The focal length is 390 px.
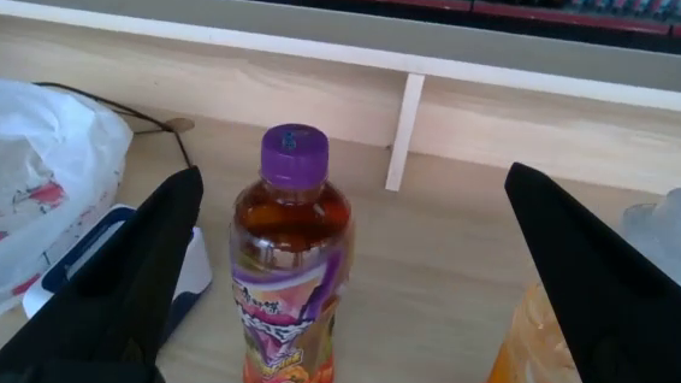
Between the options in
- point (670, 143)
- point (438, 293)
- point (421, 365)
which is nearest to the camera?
point (421, 365)

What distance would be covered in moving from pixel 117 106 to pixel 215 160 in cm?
19.4

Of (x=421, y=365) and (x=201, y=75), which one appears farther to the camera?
(x=201, y=75)

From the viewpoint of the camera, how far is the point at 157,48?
1.946 ft

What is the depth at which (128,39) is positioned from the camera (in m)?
0.592

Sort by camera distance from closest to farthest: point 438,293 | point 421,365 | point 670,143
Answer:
point 421,365 → point 438,293 → point 670,143

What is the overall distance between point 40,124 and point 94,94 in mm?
211

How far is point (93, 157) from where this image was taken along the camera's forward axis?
17.03 inches

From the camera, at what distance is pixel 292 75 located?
57.3 cm

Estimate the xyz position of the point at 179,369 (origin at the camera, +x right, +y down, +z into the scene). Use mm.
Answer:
(-131, 144, 315)

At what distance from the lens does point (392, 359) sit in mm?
340

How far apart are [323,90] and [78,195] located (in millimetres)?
339

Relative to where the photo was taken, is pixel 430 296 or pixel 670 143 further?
pixel 670 143

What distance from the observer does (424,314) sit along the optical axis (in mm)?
377

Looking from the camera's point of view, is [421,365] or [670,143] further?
[670,143]

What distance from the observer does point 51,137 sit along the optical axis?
1.576 ft

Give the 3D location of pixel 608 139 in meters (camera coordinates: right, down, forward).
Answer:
(0.348, -0.068, 0.525)

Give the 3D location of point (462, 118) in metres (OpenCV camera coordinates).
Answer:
(0.166, -0.099, 0.547)

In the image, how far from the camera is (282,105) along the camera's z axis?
608 millimetres

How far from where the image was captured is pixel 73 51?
2.063ft

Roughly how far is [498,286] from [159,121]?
1.729ft

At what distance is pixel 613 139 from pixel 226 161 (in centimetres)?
51.4

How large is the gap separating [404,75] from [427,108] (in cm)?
5.6
